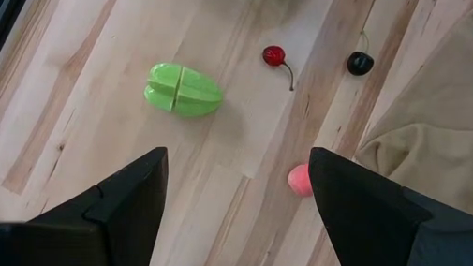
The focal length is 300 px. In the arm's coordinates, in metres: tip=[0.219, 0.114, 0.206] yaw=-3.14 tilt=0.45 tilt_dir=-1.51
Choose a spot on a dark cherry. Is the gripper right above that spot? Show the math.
Dark cherry: at (360, 62)
Going straight down, the gripper lands at: (233, 149)
Error right in the picture ≈ 0.131 m
Error up in the picture ≈ 0.090 m
Picture right, in the arm's axes = (cos(yaw), sin(yaw)) = (cos(-3.14), sin(-3.14)) = (-1.000, -0.002)
Picture up, in the arm's axes = (-sin(yaw), cos(yaw)) = (0.002, -1.000)
Move = error right × picture right + error up × picture up = 0.131 × (-1.000, -0.002) + 0.090 × (0.002, -1.000) = (-0.131, -0.090) m
Target = tip + move = (0.219, 0.114) + (-0.131, -0.090) = (0.088, 0.024) m
Length of the move = √((-0.131)² + (-0.090)²) = 0.159 m
Lined up (within 0.02 m)? 0.159 ≥ 0.02, so no
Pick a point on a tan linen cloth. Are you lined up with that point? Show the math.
Tan linen cloth: at (438, 144)
Going straight down, the gripper lands at: (233, 149)
Error right in the picture ≈ 0.212 m
Error up in the picture ≈ 0.005 m
Picture right, in the arm's axes = (cos(yaw), sin(yaw)) = (cos(-3.14), sin(-3.14)) = (-1.000, -0.002)
Picture up, in the arm's axes = (-sin(yaw), cos(yaw)) = (0.002, -1.000)
Move = error right × picture right + error up × picture up = 0.212 × (-1.000, -0.002) + 0.005 × (0.002, -1.000) = (-0.212, -0.005) m
Target = tip + move = (0.219, 0.114) + (-0.212, -0.005) = (0.007, 0.109) m
Length of the move = √((-0.212)² + (-0.005)²) = 0.212 m
Lined up (within 0.02 m)? 0.212 ≥ 0.02, so no
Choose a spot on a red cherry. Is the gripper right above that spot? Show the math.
Red cherry: at (273, 54)
Going straight down, the gripper lands at: (233, 149)
Error right in the picture ≈ 0.041 m
Error up in the picture ≈ 0.099 m
Picture right, in the arm's axes = (cos(yaw), sin(yaw)) = (cos(-3.14), sin(-3.14)) = (-1.000, -0.002)
Picture up, in the arm's axes = (-sin(yaw), cos(yaw)) = (0.002, -1.000)
Move = error right × picture right + error up × picture up = 0.041 × (-1.000, -0.002) + 0.099 × (0.002, -1.000) = (-0.041, -0.099) m
Target = tip + move = (0.219, 0.114) + (-0.041, -0.099) = (0.178, 0.015) m
Length of the move = √((-0.041)² + (-0.099)²) = 0.107 m
Lined up (within 0.02 m)? 0.107 ≥ 0.02, so no
